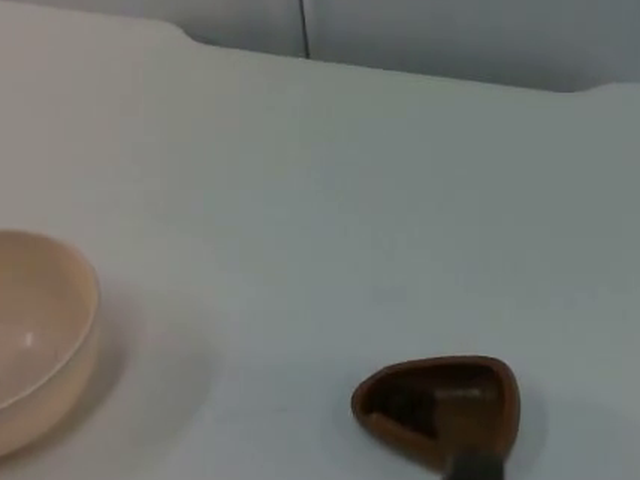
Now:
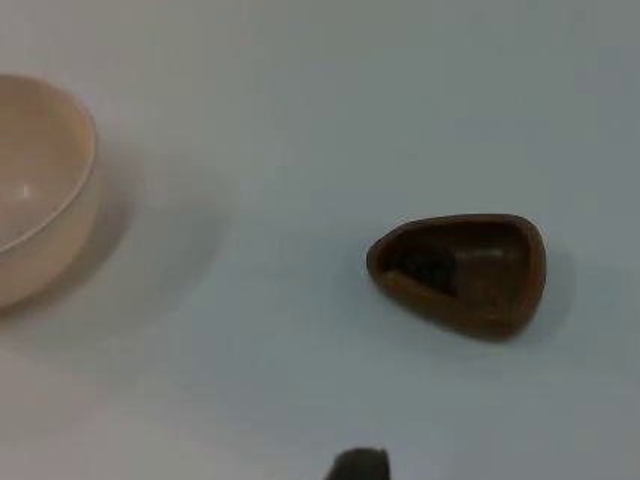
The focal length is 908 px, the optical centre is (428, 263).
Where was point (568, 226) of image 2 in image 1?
[542, 366]
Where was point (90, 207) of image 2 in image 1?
[90, 357]
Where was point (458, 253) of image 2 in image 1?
[438, 392]
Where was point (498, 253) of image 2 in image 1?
[476, 393]
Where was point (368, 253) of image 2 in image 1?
[353, 395]
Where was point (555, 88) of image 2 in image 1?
[528, 232]
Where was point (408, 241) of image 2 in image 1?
[391, 383]
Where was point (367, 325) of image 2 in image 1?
[351, 466]
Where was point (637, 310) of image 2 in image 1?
[608, 449]
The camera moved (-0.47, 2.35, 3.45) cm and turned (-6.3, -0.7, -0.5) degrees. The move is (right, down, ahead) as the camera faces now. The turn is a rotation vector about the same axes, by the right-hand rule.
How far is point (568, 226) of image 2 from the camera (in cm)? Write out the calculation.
Match in image 1: (542, 366)
Lens distortion: small
Corrected for the turn = (542, 366) rotated by (6.3, 0.7, 0.5) degrees = (552, 267)
Shift in y = 267 − 226 = 41 px
Pixels from centre = 267 − 263 = 4 px
Depth = (focal length × move down − pixels from centre × move ahead) ÷ shift = (908 × 2.35 − 4 × 3.45) ÷ 41 = (2133.8 − 13.8) ÷ 41 = 2120 ÷ 41 = 51.7 cm
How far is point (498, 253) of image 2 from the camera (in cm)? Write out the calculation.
Match in image 1: (476, 393)
Lens distortion: small
Corrected for the turn = (476, 393) rotated by (6.3, 0.7, 0.5) degrees = (486, 293)
Shift in y = 293 − 253 = 40 px
Pixels from centre = 293 − 263 = 30 px
Depth = (focal length × move down − pixels from centre × move ahead) ÷ shift = (908 × 2.35 − 30 × 3.45) ÷ 40 = (2133.8 − 103.5) ÷ 40 = 2030.3 ÷ 40 = 50.8 cm
